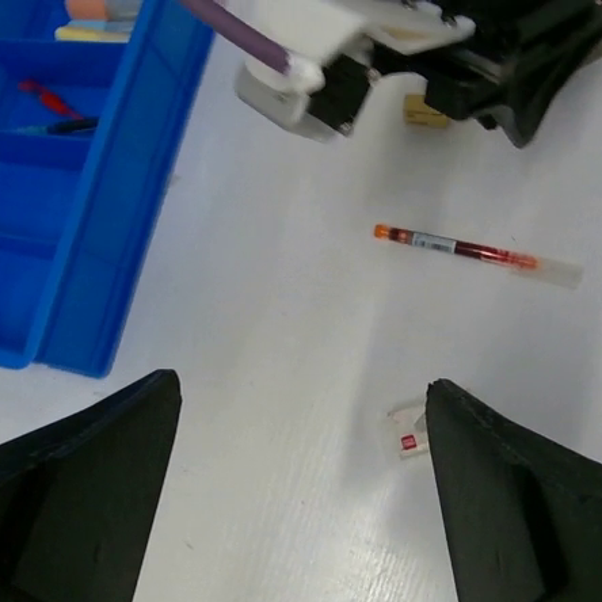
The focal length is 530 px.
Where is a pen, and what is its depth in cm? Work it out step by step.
Pixel: (563, 274)
Endpoints: (374, 230), (579, 277)
Size in the image = sqrt((579 - 374)**2 + (277 - 230)**2) = 210 px
Actual size ~ 14.2 cm
Depth = focal length * actual size / size in the image = 530 * 14.2 / 210 = 35.8 cm
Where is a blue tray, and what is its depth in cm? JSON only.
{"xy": [10, 243], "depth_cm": 42.1}
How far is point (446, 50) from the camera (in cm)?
20.2
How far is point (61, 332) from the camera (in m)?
0.355
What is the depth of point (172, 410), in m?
0.148
